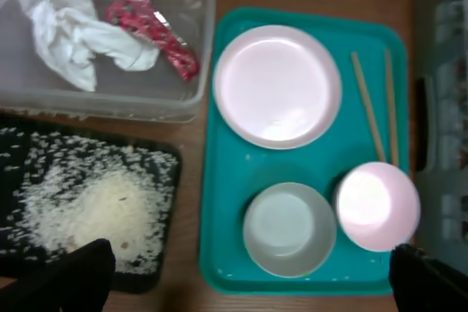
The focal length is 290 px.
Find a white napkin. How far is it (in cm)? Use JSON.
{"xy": [71, 36], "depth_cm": 35.8}
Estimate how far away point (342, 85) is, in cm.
45.1
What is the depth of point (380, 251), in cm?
38.5
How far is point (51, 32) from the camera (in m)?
0.34
